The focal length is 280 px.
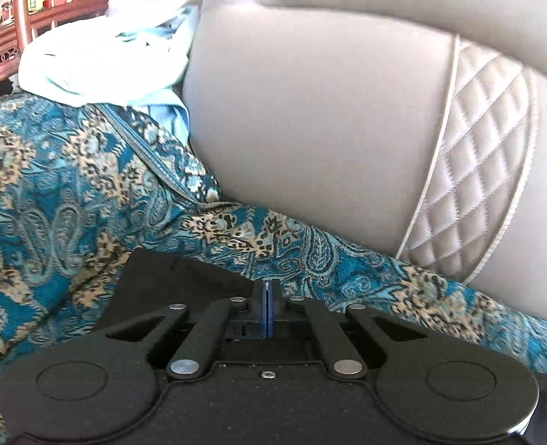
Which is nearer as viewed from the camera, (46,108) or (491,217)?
(491,217)

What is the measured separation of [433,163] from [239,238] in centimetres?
19.9

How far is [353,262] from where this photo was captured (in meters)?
0.245

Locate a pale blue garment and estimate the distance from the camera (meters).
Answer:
(102, 65), 0.272 meters

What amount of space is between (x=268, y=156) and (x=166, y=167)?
11.6 cm

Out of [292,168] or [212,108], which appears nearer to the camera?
[292,168]

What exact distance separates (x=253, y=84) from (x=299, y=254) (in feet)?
0.587

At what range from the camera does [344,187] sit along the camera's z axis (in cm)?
24.7

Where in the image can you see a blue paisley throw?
(46, 215)

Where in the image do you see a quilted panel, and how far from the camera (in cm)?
(481,177), 17.7 cm

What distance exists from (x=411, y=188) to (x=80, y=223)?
1.022ft

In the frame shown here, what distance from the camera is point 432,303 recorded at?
0.211 metres

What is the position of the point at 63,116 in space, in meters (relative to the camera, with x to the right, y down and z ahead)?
(-0.247, -0.125, 0.240)

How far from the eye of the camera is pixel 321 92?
0.229 metres

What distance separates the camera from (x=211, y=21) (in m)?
0.284

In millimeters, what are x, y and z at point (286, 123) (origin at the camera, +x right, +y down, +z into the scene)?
(13, -95, 257)

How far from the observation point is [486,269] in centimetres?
19.9

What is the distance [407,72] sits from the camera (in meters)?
0.186

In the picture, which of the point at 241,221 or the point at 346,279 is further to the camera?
the point at 241,221

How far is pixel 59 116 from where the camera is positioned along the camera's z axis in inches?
9.32
